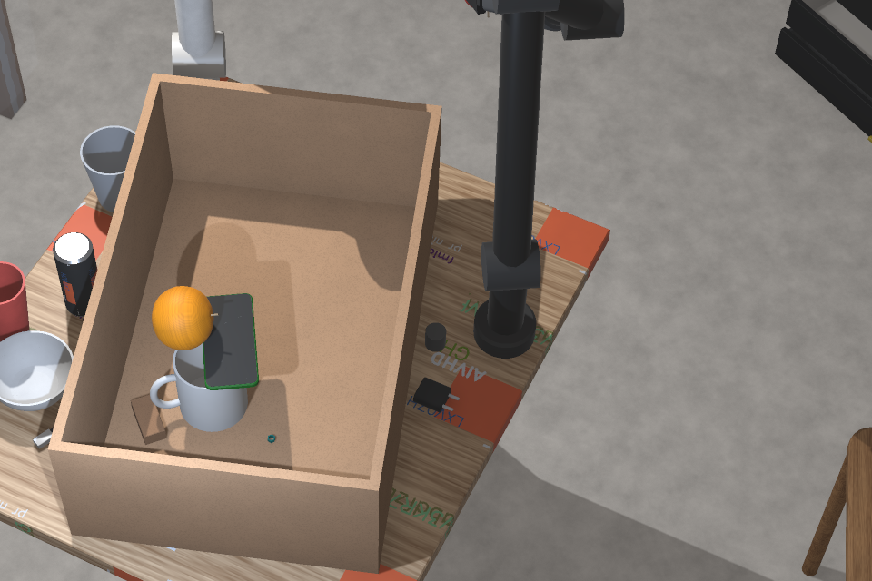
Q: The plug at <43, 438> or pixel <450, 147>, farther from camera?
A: pixel <450, 147>
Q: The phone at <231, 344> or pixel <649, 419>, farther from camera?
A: pixel <649, 419>
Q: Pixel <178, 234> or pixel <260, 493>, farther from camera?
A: pixel <178, 234>
